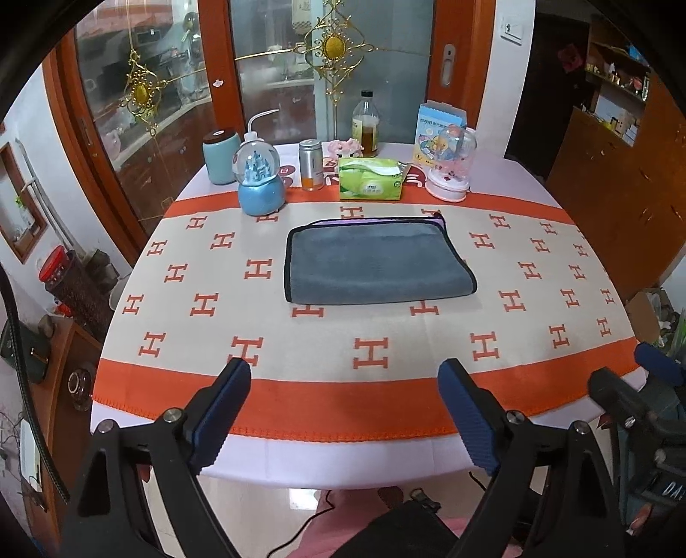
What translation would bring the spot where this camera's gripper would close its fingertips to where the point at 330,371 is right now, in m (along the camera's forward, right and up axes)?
(0.203, -0.014, -0.071)

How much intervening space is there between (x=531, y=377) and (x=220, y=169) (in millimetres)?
797

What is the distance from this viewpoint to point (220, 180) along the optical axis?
606 mm

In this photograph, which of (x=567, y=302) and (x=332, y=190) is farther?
(x=332, y=190)

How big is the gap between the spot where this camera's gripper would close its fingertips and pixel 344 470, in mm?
217

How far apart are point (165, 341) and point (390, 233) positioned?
0.43 meters

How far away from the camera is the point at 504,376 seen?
31.8 centimetres

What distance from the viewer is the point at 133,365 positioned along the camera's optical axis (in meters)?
0.32

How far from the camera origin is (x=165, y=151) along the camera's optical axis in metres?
0.77

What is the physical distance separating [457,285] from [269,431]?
1.118ft

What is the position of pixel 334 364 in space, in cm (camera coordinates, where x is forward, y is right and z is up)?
(33.9, -0.9, -9.7)

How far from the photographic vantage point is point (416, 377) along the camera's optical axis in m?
0.33

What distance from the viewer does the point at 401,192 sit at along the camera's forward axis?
532 millimetres

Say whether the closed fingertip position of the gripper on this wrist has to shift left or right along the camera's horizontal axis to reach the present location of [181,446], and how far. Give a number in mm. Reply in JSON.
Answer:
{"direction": "left", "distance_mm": 48}

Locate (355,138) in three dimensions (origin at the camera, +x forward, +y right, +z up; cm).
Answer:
(64.9, 4.0, 42.4)

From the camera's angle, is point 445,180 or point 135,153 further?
point 135,153

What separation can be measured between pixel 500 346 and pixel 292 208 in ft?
1.56

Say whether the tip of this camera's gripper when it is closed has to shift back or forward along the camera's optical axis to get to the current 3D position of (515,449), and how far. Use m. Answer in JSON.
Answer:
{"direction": "back", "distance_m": 0.075}

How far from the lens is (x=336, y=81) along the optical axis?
0.63m

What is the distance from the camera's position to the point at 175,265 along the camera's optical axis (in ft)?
1.47

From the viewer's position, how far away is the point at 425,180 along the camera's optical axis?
0.62m

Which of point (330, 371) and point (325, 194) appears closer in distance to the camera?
point (330, 371)

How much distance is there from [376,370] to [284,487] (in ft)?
0.64

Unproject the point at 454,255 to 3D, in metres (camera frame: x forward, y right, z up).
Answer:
(0.432, 0.199, 0.062)

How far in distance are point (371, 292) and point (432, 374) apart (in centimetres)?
14.7

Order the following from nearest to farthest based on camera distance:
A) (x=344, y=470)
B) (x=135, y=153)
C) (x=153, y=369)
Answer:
(x=344, y=470) < (x=153, y=369) < (x=135, y=153)

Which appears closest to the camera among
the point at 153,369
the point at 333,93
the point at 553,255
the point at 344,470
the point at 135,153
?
the point at 344,470
